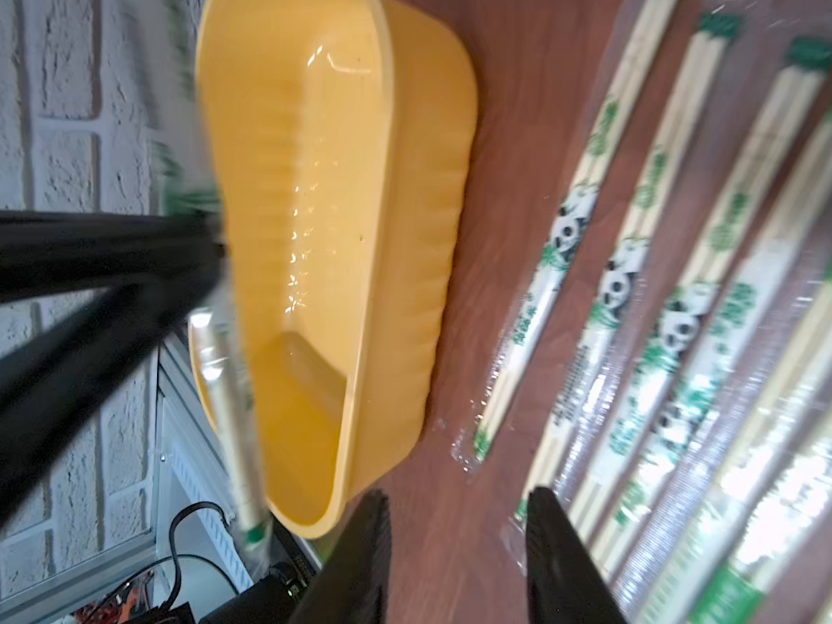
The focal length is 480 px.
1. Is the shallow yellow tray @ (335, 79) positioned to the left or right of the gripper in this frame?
left
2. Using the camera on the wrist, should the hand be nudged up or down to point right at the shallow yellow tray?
up
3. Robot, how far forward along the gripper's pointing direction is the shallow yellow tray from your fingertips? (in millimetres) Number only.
215
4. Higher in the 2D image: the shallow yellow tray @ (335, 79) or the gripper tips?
the shallow yellow tray @ (335, 79)
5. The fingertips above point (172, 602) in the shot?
yes
